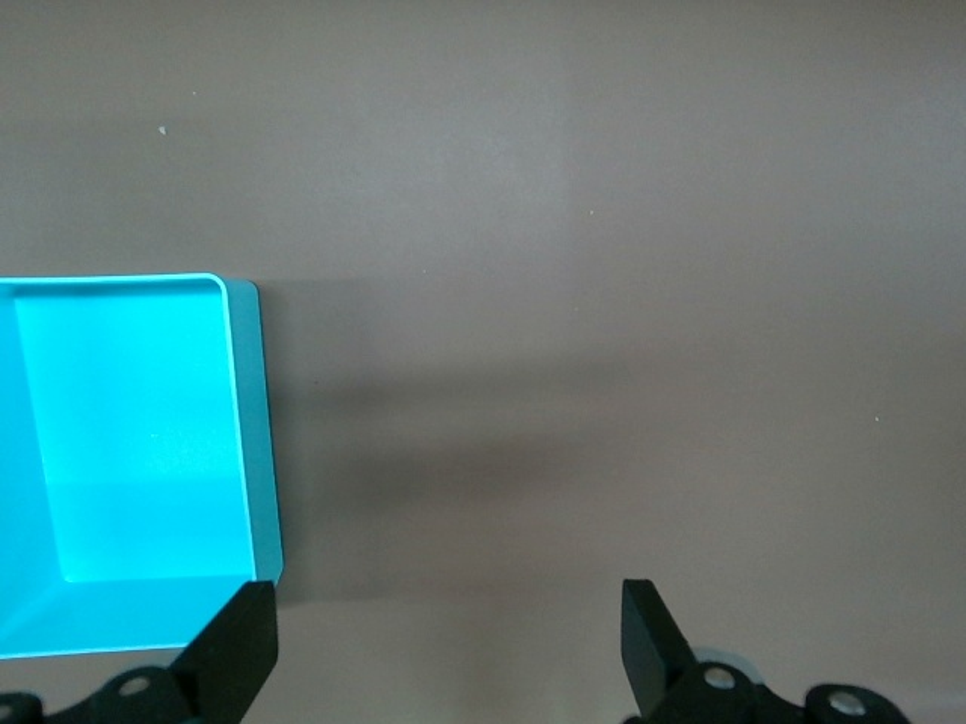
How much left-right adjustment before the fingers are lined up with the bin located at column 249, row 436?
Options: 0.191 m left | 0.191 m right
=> 0.191 m left
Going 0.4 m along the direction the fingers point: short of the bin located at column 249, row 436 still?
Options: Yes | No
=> No
